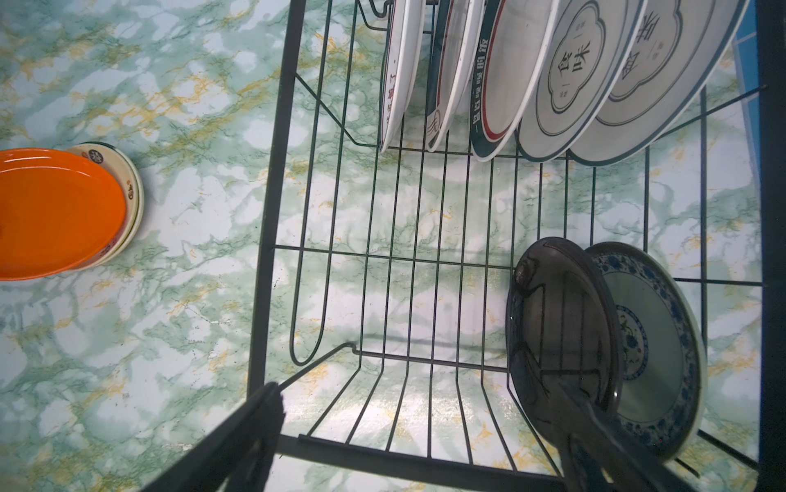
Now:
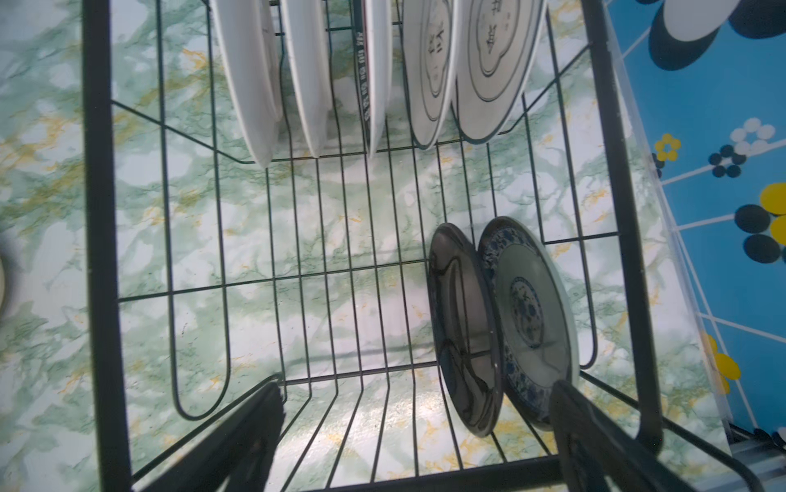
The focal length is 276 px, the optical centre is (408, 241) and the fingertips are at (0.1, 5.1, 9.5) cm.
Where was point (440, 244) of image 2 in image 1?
[548, 256]
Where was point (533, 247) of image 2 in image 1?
[652, 279]
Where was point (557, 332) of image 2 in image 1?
[669, 372]
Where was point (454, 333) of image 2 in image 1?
[535, 346]
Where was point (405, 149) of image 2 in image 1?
[506, 157]
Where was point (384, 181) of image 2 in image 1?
[478, 184]
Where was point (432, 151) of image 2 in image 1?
[534, 163]
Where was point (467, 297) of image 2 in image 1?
[566, 314]
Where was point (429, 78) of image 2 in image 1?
[552, 94]
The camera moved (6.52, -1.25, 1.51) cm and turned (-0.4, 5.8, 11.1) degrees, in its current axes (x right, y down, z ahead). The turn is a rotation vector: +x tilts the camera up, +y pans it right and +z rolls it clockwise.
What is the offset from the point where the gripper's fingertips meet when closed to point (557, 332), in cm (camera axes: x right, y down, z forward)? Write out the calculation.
Match in image 1: (669, 372)
Lens distortion: small
With the camera's turn undone = (669, 372) rotated by (0.4, -5.8, -11.1) degrees = (638, 313)
Shift in x = 638 - 557 = 81 px
Pixels from centre = 638 - 408 = 230 px
Depth = (focal length · move right - pixels from centre · move ahead) / shift = (276 · 6.52 - 230 · 1.51) / 81 = (1799.52 - 347.3) / 81 = 1452.22 / 81 = 17.9 cm
Right of the camera ≈ 9.7 cm
Down from the camera ≈ 5.6 cm
Offset = (right, down, depth) - fingertips = (9.7, 5.6, 17.9) - (0.1, 5.1, 9.5) = (9.6, 0.5, 8.4) cm
Between the fingers? no
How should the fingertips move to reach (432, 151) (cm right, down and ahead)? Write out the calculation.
Match in image 1: (534, 163)
Lens distortion: small
With the camera's turn undone = (534, 163) rotated by (0.4, -5.8, -11.1) degrees = (485, 144)
Shift in x = 485 - 432 = 53 px
Pixels from centre = 485 - 408 = 77 px
Depth = (focal length · move right - pixels from centre · move ahead) / shift = (276 · 6.52 - 77 · 1.51) / 53 = (1799.52 - 116.27) / 53 = 1683.25 / 53 = 31.8 cm
Right of the camera ≈ 2.8 cm
Down from the camera ≈ -9.7 cm
Offset = (right, down, depth) - fingertips = (2.8, -9.7, 31.8) - (0.1, 5.1, 9.5) = (2.7, -14.8, 22.3) cm
Between the fingers? no
